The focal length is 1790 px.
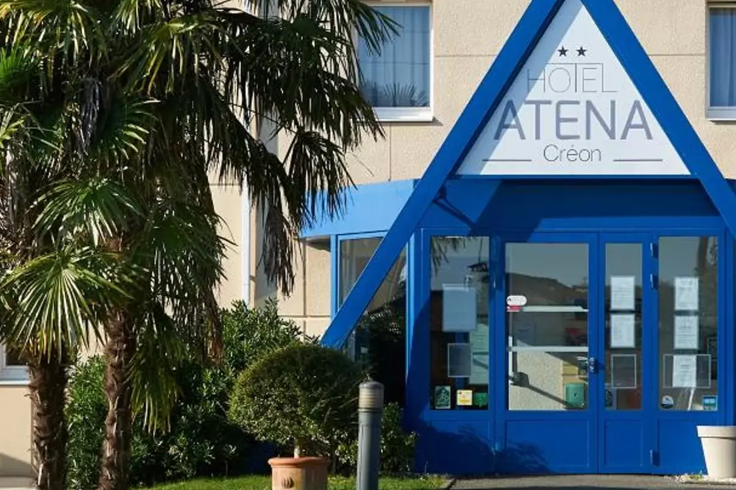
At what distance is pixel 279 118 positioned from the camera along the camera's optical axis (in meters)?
13.2

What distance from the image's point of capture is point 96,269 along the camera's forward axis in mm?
11800

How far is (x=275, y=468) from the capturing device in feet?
51.0

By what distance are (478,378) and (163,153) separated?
237 inches

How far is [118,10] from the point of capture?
12.3 m

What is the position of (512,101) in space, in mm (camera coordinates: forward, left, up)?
(16955, -1361, 1353)

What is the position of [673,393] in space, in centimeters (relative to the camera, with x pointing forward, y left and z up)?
(1774, -300, -146)

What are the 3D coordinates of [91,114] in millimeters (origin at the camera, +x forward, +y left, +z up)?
(12518, 1943, 913)

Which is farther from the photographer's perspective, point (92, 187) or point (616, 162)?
point (616, 162)

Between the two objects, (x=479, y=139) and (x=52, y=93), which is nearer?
(x=52, y=93)

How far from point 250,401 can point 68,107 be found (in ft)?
13.5

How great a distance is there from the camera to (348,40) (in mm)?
13325

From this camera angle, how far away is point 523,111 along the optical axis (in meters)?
17.0

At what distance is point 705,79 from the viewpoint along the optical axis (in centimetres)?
1953

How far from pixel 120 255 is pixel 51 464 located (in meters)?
1.78

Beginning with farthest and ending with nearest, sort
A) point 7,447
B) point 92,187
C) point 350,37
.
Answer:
point 7,447, point 350,37, point 92,187

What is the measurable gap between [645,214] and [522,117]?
1.69m

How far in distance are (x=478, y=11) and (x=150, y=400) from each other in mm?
8181

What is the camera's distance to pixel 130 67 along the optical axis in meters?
12.4

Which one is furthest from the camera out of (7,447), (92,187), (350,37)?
(7,447)

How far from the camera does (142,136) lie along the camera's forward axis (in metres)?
12.2

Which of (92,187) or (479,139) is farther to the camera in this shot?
(479,139)

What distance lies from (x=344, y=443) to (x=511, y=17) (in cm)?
549
